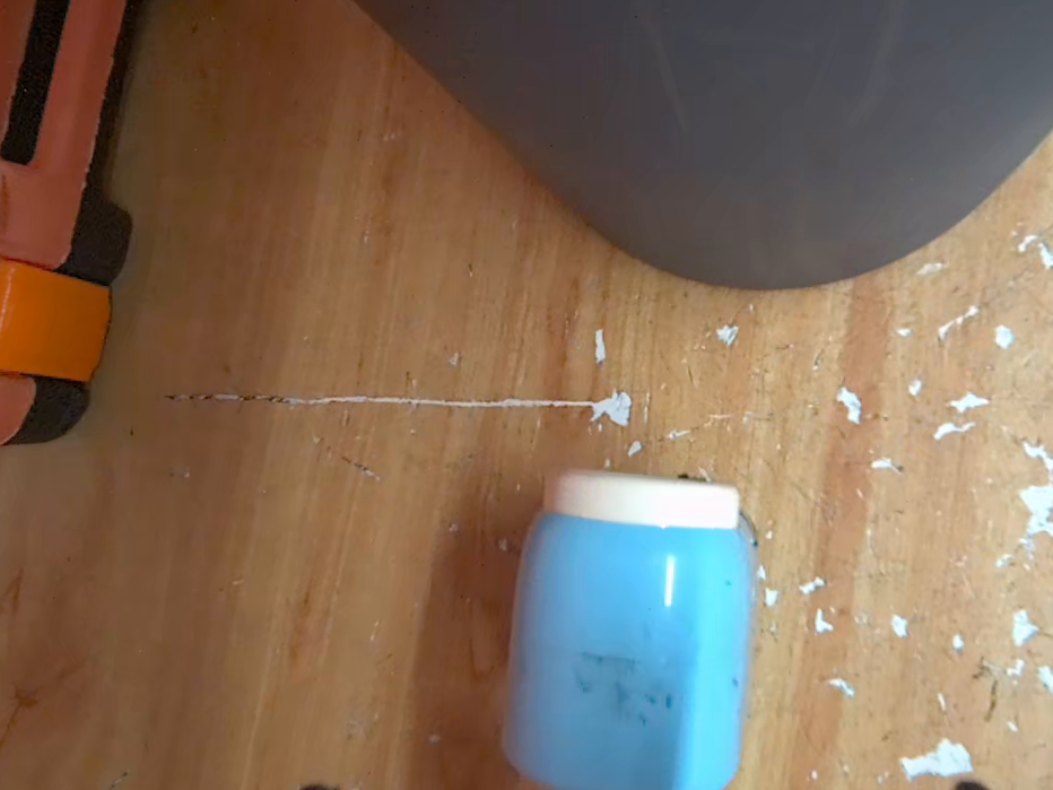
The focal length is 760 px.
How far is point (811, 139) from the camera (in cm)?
12.2
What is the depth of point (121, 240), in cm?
29.2
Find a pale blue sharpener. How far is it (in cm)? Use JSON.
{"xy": [642, 550], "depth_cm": 16.5}
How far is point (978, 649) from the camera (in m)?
0.226
